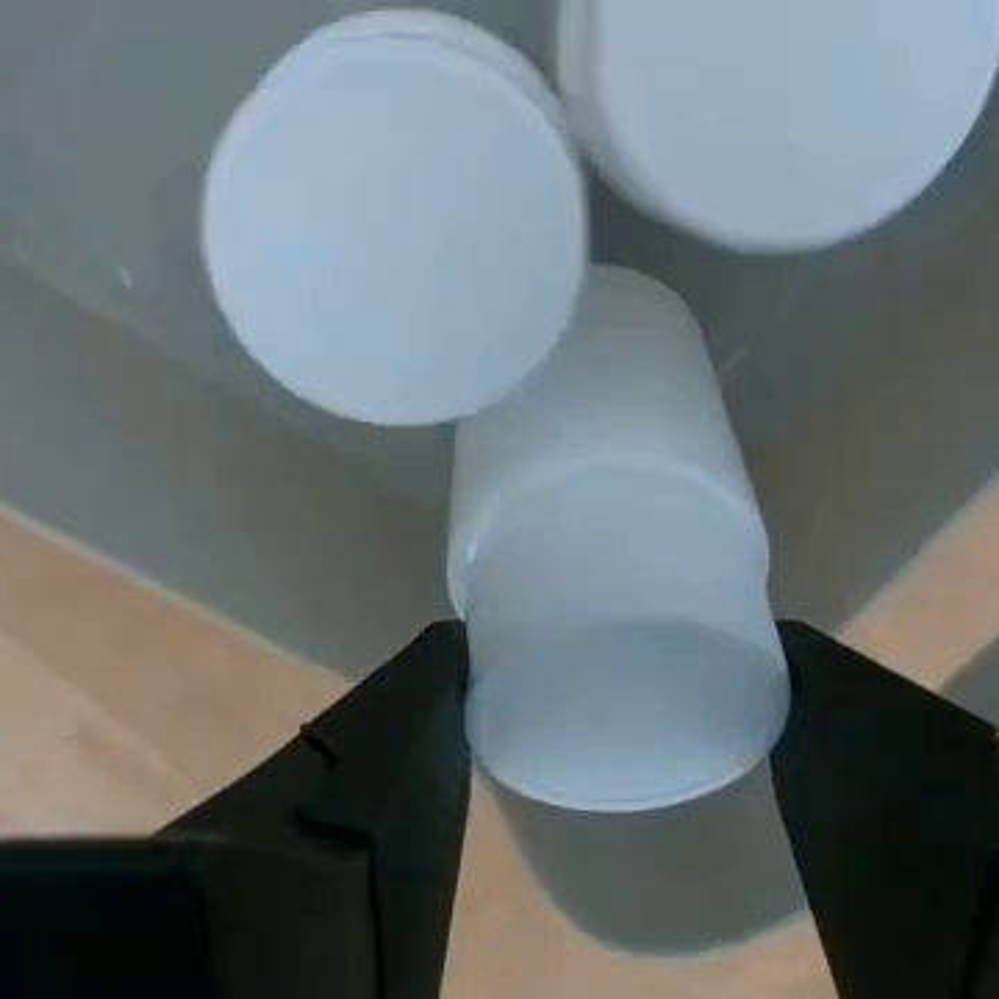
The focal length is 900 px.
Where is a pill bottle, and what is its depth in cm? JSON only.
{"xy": [611, 631], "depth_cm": 8.6}
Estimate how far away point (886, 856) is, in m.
0.073
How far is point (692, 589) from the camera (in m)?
0.089
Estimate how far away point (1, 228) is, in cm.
14.6
